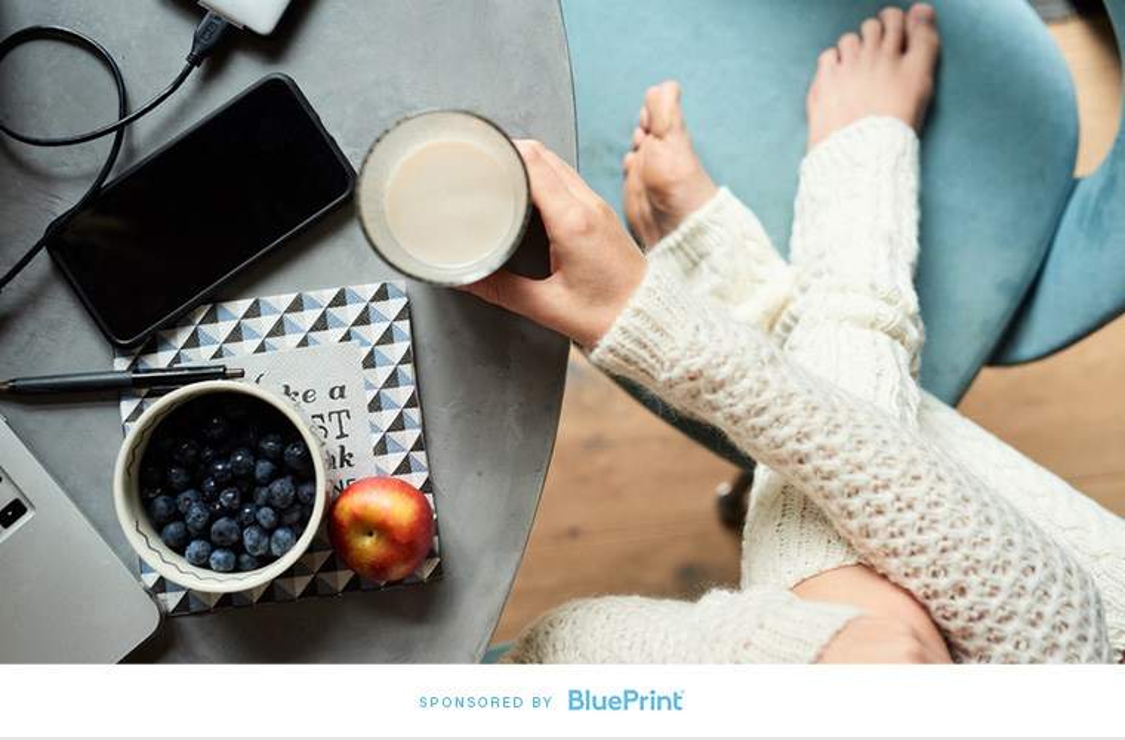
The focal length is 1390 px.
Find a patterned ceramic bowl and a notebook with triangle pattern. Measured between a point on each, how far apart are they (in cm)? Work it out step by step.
Patterned ceramic bowl: at (150, 532), depth ~ 75.2 cm
Notebook with triangle pattern: at (381, 391), depth ~ 80.5 cm
Offset across the image ~ 14.0 cm
Depth offset = 80.5 - 75.2 = 5.3 cm
Straight-line distance = sqrt(offset across the image**2 + depth offset**2) = sqrt(14.0**2 + 5.3**2) = 15.0 cm
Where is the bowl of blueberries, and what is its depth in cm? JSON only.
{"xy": [221, 486], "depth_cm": 76.1}
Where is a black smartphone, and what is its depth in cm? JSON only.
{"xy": [202, 210], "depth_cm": 80.6}
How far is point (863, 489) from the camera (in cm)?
83.5
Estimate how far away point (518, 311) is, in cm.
80.1
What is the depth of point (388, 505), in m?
0.772
